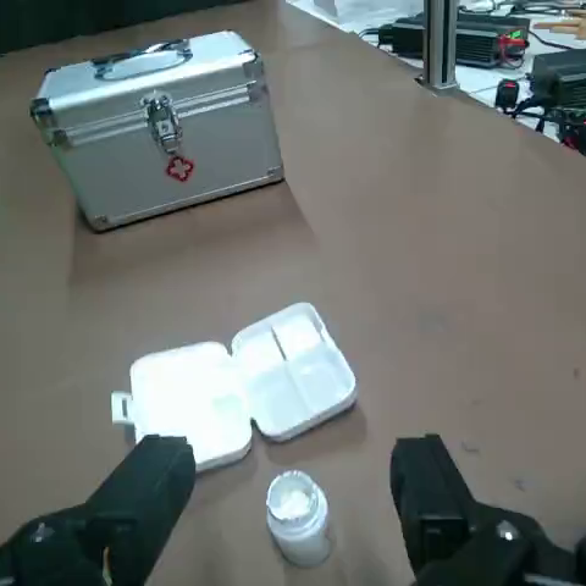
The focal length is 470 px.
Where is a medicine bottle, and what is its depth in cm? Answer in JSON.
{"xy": [297, 519], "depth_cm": 23.6}
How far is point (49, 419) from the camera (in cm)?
37.1
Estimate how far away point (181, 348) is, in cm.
38.2
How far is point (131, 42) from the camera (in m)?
1.418
